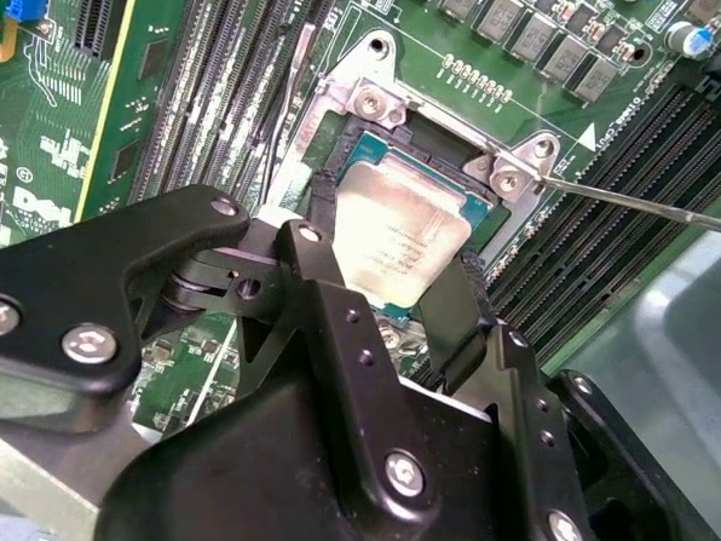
> Distance of the spot at pixel [453, 70] from the lens?
132 millimetres
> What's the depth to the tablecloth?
No tablecloth in view, so I can't say.
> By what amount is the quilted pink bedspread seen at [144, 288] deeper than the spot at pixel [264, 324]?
I can't see the quilted pink bedspread here.
> Point to the cpu, then give the depth in millimetres.
[401, 225], 145 millimetres
